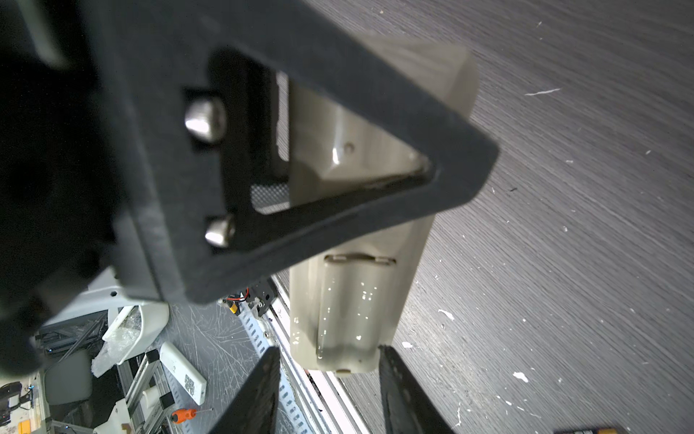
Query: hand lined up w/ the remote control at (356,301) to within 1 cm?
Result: No.
